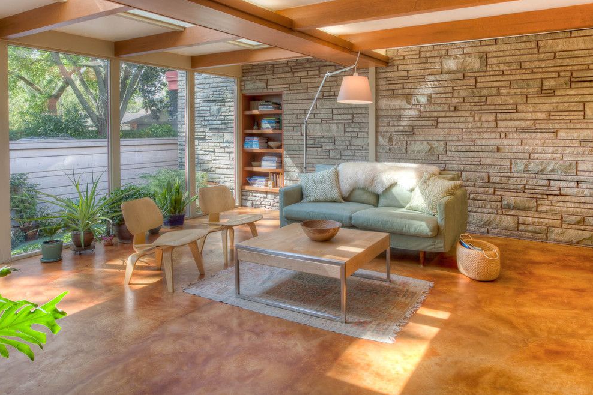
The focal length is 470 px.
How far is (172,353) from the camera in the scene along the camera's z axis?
2.61 m

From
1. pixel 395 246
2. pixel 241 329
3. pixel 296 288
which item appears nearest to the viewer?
pixel 241 329

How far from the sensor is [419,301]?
3.40 meters

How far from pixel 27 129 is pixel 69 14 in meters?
1.46

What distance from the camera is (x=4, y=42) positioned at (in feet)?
13.8

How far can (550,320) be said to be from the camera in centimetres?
304

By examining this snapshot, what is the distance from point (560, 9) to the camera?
4.10 metres

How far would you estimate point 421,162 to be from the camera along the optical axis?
18.9 feet

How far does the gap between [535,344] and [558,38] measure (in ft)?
11.8

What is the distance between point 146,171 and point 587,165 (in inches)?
198

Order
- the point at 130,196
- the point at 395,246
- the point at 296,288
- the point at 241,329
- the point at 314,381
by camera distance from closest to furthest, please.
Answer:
the point at 314,381 < the point at 241,329 < the point at 296,288 < the point at 395,246 < the point at 130,196

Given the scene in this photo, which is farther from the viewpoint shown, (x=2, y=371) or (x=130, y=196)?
(x=130, y=196)

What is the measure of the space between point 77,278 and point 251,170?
12.5 ft

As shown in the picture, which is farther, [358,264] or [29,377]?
[358,264]

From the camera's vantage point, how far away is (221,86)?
6937 millimetres

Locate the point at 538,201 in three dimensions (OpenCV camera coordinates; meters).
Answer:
(2.66, 0.04, 5.12)

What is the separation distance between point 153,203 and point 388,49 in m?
3.52

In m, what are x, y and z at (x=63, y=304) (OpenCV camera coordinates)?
(-1.69, 0.77, 3.37)

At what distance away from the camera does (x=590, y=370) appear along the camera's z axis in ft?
7.93

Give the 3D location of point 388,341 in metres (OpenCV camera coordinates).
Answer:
(0.54, 0.85, 2.75)

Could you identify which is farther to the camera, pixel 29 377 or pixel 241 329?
pixel 241 329

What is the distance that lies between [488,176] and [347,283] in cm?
255

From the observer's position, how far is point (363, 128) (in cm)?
616
